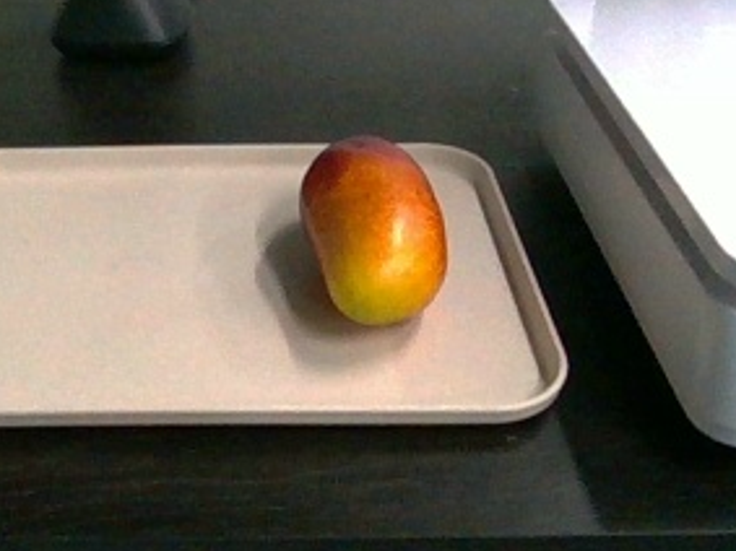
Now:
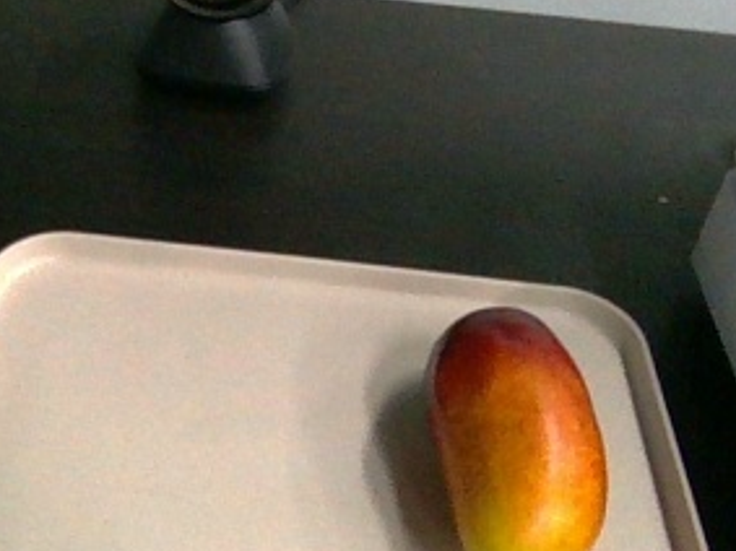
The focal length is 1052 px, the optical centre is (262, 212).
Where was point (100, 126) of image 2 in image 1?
[24, 86]
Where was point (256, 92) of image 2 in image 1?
[157, 48]
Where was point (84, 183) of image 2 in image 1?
[12, 124]
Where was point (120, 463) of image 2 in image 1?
[50, 294]
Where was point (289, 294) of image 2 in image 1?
[192, 177]
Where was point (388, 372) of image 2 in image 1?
[277, 217]
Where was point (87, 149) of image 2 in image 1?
[13, 102]
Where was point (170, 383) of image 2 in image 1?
[91, 241]
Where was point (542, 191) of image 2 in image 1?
[409, 93]
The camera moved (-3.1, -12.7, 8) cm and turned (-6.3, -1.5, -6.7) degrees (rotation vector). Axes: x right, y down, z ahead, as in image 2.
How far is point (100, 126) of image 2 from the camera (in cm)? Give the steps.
Same point in image 1: (24, 86)
Lens distortion: small
Corrected for the turn = (24, 86) rotated by (6.3, 1.5, 6.7) degrees = (71, -58)
Shift in y = -58 − 126 = -184 px
Pixels from centre = -58 − 212 = -270 px
Depth = (focal length × move down − pixels from centre × move ahead) ÷ shift = (1052 × (-12.7) − (-270) × 8) ÷ (-184) = (-13360.4 − (-2160)) ÷ (-184) = -11200.4 ÷ (-184) = 60.9 cm
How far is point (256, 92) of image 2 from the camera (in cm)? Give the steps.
Same point in image 1: (157, 48)
Lens distortion: small
Corrected for the turn = (157, 48) rotated by (6.3, 1.5, 6.7) degrees = (210, -82)
Shift in y = -82 − 92 = -174 px
Pixels from centre = -82 − 212 = -294 px
Depth = (focal length × move down − pixels from centre × move ahead) ÷ shift = (1052 × (-12.7) − (-294) × 8) ÷ (-174) = (-13360.4 − (-2352)) ÷ (-174) = -11008.4 ÷ (-174) = 63.3 cm
